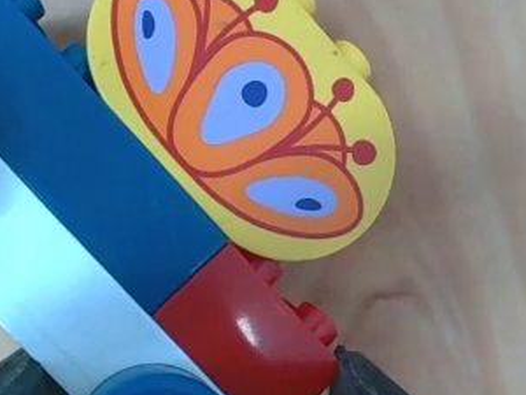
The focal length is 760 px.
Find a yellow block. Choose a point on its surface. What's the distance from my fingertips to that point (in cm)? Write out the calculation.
Where the fingertips would meet: at (197, 361), depth ≈ 14.9 cm
Yellow block: at (237, 90), depth ≈ 13.3 cm
Ahead = object depth - fingertip depth = 13.3 - 14.9 = -1.6 cm
Right of the fingertips ≈ 0.8 cm
Down from the fingertips ≈ -5.0 cm
Straight-line distance = √(ahead² + right² + down²) = √((-1.6)² + 0.8² + (-5.0)²) = 5.3 cm
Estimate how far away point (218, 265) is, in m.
0.132
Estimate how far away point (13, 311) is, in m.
0.127
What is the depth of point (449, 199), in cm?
17.3
